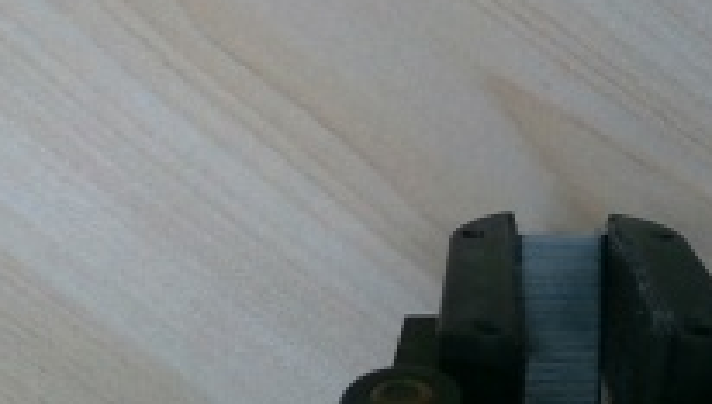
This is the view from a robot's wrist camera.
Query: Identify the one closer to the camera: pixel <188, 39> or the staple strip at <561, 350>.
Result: The staple strip at <561, 350>
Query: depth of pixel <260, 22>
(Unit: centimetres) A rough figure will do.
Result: 12 centimetres
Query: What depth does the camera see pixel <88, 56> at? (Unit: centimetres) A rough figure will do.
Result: 13 centimetres
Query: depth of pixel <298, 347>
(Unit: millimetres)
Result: 129 millimetres
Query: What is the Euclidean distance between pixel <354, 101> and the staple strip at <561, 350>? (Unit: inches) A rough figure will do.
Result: 2 inches
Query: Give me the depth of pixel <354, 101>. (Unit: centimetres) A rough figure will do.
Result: 12 centimetres
